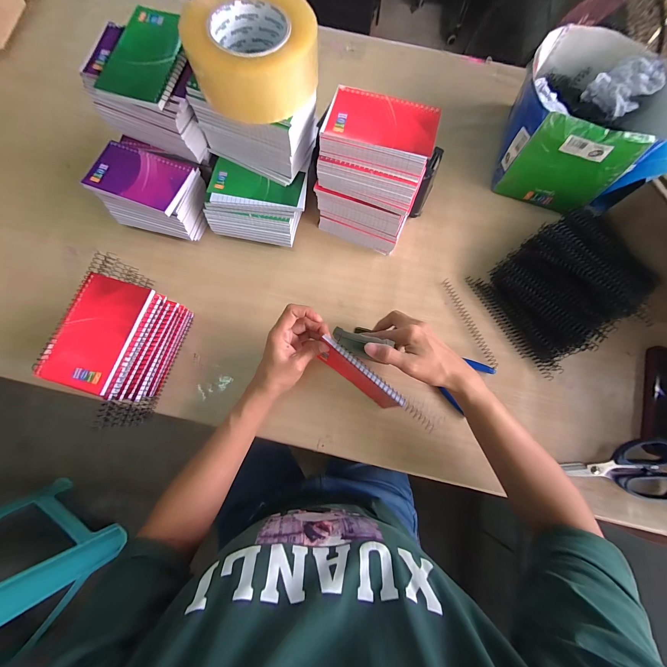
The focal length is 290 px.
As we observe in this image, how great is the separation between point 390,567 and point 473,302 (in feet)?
1.266

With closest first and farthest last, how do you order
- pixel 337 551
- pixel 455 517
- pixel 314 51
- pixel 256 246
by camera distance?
pixel 337 551 < pixel 314 51 < pixel 256 246 < pixel 455 517

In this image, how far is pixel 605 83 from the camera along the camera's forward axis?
46.8 centimetres

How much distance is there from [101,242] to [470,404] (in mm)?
636

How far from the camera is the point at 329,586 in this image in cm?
21.4

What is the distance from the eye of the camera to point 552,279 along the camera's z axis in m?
0.437

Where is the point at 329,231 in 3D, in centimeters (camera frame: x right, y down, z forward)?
(-0.6, -17.6, 50.8)

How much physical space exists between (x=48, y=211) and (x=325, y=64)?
59.3cm

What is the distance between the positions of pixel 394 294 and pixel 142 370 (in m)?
0.375

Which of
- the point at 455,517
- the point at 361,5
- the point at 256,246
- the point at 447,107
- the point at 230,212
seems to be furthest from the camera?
the point at 361,5

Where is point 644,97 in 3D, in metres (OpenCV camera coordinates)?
(0.499, -0.379, 0.473)

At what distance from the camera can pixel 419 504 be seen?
134.8 cm

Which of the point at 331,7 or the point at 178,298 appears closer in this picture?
the point at 178,298

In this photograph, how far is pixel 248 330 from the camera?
463 mm

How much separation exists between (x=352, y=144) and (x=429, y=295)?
0.807ft

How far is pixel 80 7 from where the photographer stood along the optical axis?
0.665m

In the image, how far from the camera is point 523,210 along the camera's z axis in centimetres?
54.2

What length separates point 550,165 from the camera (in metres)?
0.466

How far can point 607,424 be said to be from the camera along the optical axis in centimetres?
44.7

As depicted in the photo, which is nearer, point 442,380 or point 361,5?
point 442,380

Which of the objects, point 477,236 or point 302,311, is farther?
point 477,236

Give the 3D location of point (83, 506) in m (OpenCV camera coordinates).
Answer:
(-1.036, 0.717, 1.218)

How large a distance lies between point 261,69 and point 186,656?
459 millimetres
